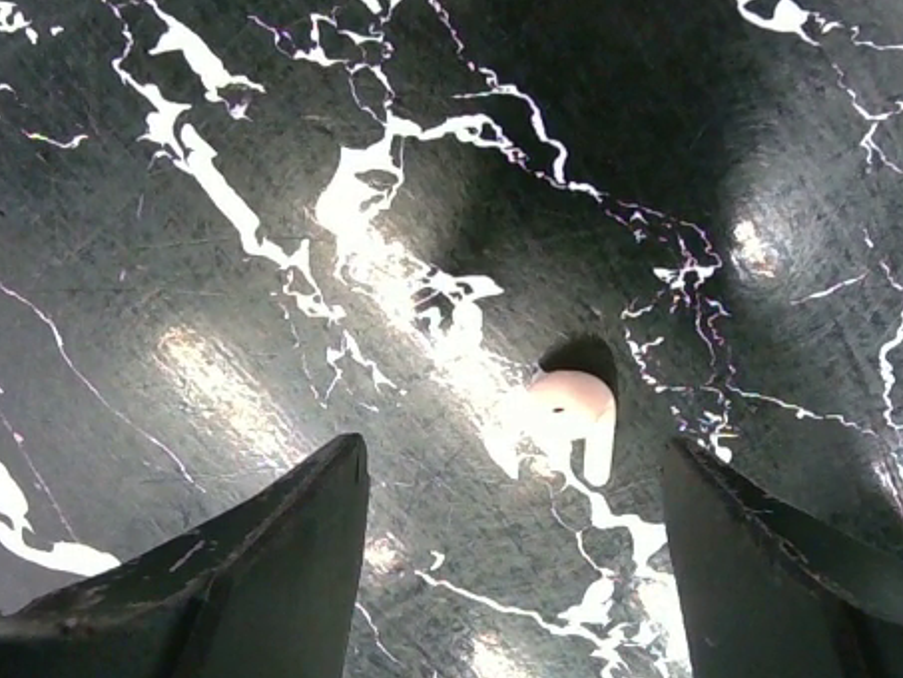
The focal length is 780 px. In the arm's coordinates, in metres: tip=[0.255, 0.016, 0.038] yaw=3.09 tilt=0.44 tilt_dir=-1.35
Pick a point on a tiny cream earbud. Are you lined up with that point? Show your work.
Tiny cream earbud: pixel (571, 401)
Going straight down, the gripper lands at: (523, 394)
Offset right in the picture ≈ 0.010 m
Offset up in the picture ≈ 0.001 m
Picture right, in the arm's axes = (cos(yaw), sin(yaw)) = (cos(3.09), sin(3.09)) = (-0.999, 0.052)
Picture up, in the arm's axes = (-sin(yaw), cos(yaw)) = (-0.052, -0.999)
Move = offset right × picture right + offset up × picture up = 0.010 × (-0.999, 0.052) + 0.001 × (-0.052, -0.999) = (-0.010, 0.000) m
New position = tip + move = (0.255, 0.016) + (-0.010, 0.000) = (0.245, 0.016) m
Length of the move = √((-0.010)² + 0.000²) = 0.010 m
Lined up (within 0.02 m)? 0.010 < 0.02, so yes
